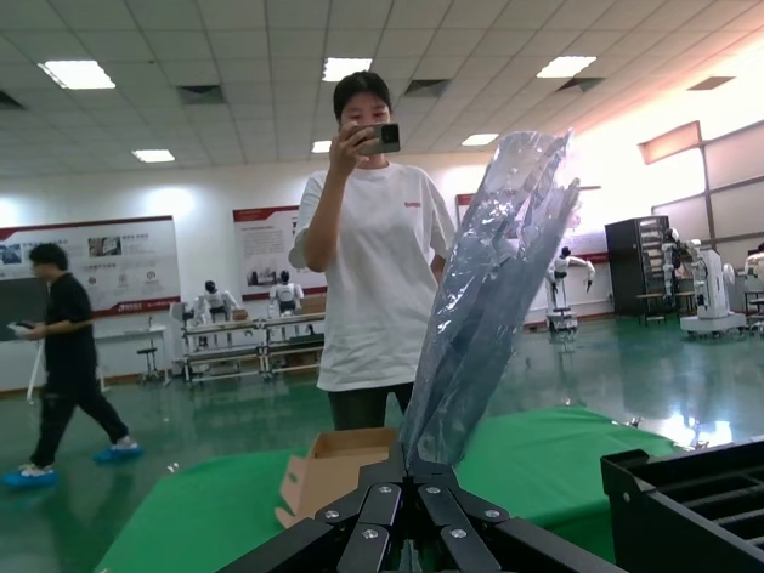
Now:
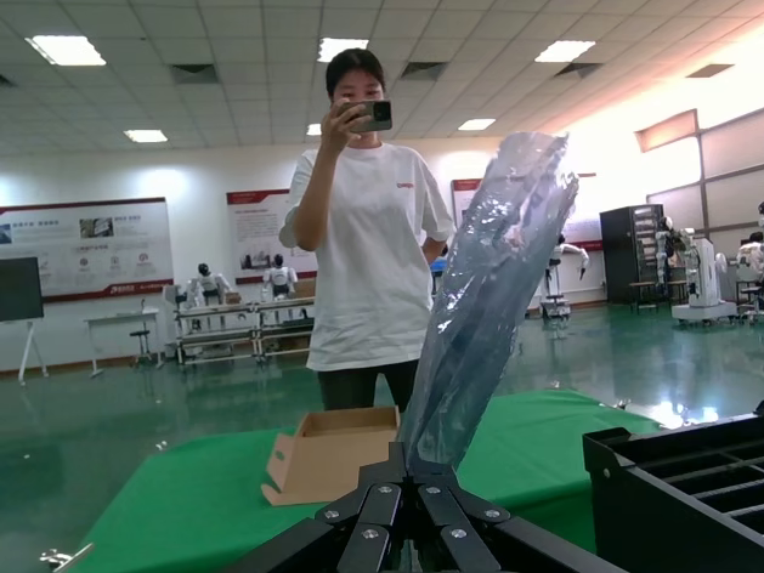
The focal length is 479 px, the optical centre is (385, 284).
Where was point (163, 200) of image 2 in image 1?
[170, 219]
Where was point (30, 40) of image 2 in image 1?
[43, 65]
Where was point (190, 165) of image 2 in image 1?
[197, 184]
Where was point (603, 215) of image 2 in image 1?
[608, 227]
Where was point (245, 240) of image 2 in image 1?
[252, 257]
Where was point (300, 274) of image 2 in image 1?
[306, 290]
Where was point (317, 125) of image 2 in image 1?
[323, 143]
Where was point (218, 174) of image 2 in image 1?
[224, 191]
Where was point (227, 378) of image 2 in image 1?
[234, 395]
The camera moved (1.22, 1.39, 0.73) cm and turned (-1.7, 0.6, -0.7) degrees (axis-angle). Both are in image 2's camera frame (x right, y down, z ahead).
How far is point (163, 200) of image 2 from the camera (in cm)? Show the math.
Same point in image 1: (170, 219)
Lens distortion: small
Corrected for the turn = (170, 219) rotated by (1.7, -0.6, 0.7) degrees = (164, 201)
Disparity in x = 164 - 163 = 1 px, too small to triangulate
Estimated depth: about 820.9 cm
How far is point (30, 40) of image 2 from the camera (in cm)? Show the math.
Same point in image 1: (43, 65)
Lens distortion: small
Corrected for the turn = (43, 65) rotated by (1.7, -0.6, 0.7) degrees = (33, 42)
Disparity in x = 33 - 30 = 3 px, too small to triangulate
Estimated depth: about 470.1 cm
